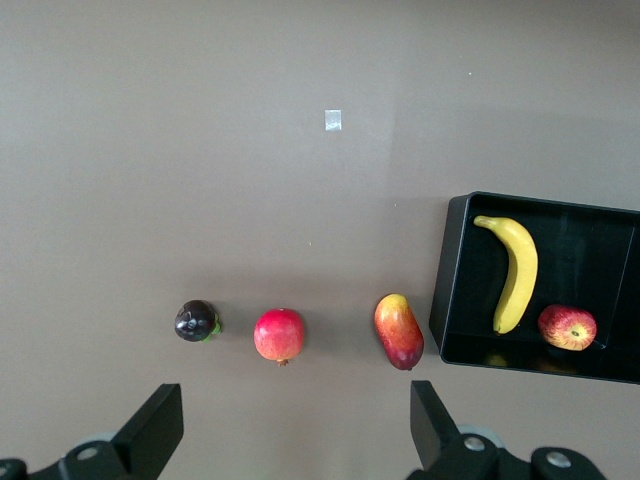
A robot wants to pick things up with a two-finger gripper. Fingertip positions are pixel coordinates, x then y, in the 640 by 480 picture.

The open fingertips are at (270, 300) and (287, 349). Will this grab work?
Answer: No

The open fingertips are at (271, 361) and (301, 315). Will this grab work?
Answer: Yes

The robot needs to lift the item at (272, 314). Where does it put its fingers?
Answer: [[251, 326], [308, 341]]

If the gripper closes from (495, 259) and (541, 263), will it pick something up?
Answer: Yes

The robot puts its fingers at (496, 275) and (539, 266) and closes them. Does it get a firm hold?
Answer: Yes

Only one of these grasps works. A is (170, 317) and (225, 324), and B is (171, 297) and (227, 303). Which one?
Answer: A

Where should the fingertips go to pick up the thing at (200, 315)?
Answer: [[178, 302], [219, 336]]

